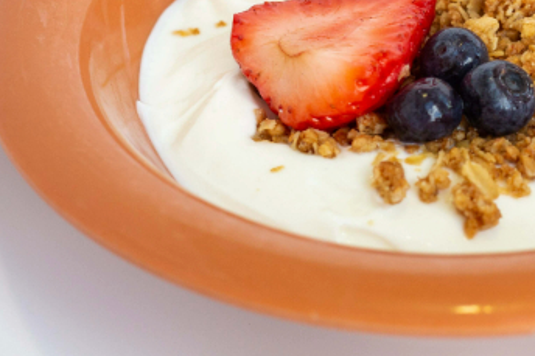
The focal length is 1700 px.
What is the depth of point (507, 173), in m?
0.31
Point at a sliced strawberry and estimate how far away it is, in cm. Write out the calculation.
Pixel: (332, 50)
Edges: (246, 76), (434, 16)
Span in pixels = √((434 − 246)² + (76 − 16)²) = 197 px
Physical span ≈ 3.7 cm
Depth = focal length × physical span / span in pixels = 1700 × 3.7 / 197 = 31.9 cm
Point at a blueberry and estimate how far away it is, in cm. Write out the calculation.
Pixel: (498, 98)
Edges: (476, 67), (520, 128)
Span in pixels = √((520 − 476)² + (128 − 67)²) = 75 px
Physical span ≈ 1.4 cm
Depth = focal length × physical span / span in pixels = 1700 × 1.4 / 75 = 31.7 cm
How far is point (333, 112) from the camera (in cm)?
31.6
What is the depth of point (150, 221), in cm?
27.6
